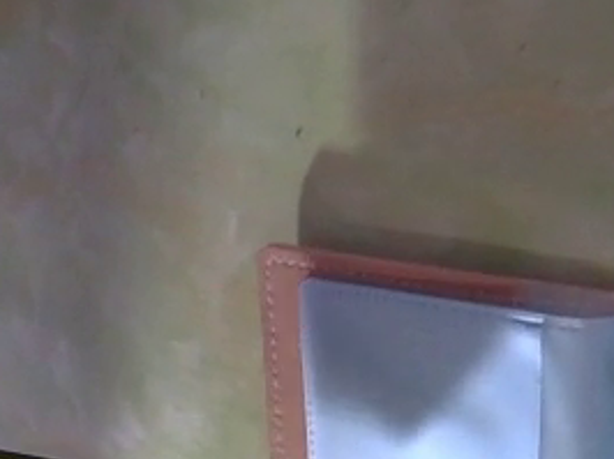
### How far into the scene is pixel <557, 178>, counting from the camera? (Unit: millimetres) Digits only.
140

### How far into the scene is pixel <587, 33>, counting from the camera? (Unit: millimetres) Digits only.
133

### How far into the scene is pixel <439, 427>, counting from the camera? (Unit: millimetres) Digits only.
154

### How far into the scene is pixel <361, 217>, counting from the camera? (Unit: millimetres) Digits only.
169

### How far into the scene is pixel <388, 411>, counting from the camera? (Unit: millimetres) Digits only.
165

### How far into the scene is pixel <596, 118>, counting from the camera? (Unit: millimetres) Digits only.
134

